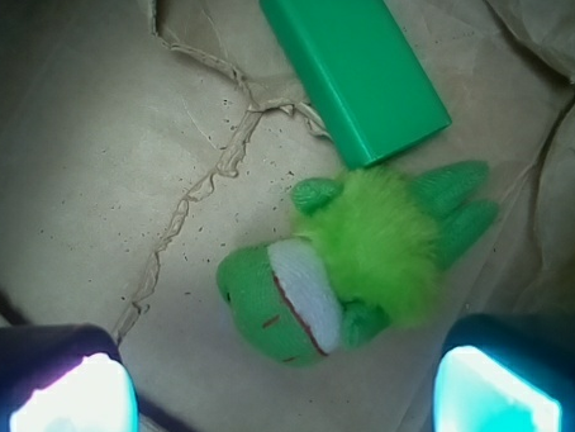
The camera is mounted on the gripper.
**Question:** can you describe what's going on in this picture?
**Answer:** a green plush toy with a fluffy lime body and a white patch on its face is lying on creased, torn-looking brownish paper. a shiny green block sits just above it, and the gripper's two fingers poke in at the bottom corners, lit up in pink, white and cyan.

**Question:** distance from the green block at (353, 52) to the green animal at (360, 259) in cm?
**Answer:** 5.4 cm

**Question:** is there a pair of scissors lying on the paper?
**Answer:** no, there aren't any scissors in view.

**Question:** Is the green animal at (360, 259) less than 20 cm away from where the picture was taken?
**Answer:** yes

**Question:** Camera-wise, the green block at (353, 52) or the spot at (371, 370), which is closer?
**Answer:** the green block at (353, 52)

**Question:** How far is it from the spot at (231, 341) over to the spot at (371, 370) in cm?
**Answer:** 4.4 cm

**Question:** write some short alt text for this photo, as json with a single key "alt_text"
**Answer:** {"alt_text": "a fuzzy green plush toy lying beside a smooth green block on crinkled brownish paper, with glowing gripper tips at the bottom corners"}

